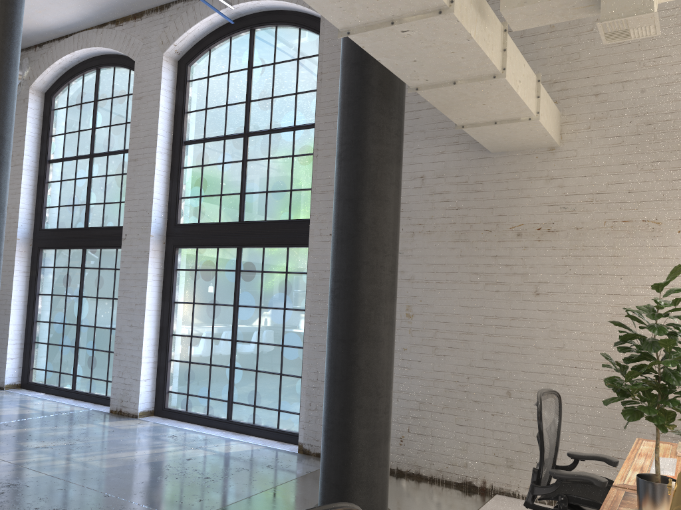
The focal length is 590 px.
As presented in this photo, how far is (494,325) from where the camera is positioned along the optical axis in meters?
5.20

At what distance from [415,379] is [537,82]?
9.23 ft

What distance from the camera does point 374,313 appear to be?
4.33 m

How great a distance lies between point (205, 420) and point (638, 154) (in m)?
5.50

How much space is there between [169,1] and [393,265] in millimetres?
5460

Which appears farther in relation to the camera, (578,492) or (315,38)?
(315,38)

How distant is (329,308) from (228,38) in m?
4.68

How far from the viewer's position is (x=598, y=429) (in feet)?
15.4

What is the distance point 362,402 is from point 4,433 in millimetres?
4406

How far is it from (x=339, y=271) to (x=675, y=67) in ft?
10.1

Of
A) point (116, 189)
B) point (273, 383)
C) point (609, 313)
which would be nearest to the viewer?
point (609, 313)

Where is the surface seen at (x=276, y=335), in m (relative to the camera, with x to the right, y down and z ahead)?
(-0.73, 0.82, 6.82)

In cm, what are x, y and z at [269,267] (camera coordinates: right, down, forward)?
(-84, 4, 696)

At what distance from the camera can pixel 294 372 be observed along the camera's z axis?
6.65 metres

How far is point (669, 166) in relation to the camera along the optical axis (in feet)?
15.1

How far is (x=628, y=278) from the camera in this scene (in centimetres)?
468

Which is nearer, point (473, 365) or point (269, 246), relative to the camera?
point (473, 365)

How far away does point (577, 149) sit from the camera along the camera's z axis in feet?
16.3

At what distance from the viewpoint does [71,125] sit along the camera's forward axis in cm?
920

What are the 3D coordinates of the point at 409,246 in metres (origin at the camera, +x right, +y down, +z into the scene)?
(0.66, -0.17, 5.69)

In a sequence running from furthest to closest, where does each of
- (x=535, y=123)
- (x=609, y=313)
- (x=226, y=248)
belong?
(x=226, y=248) > (x=609, y=313) > (x=535, y=123)

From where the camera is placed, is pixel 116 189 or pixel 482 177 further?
pixel 116 189

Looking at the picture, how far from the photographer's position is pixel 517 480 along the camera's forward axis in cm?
500
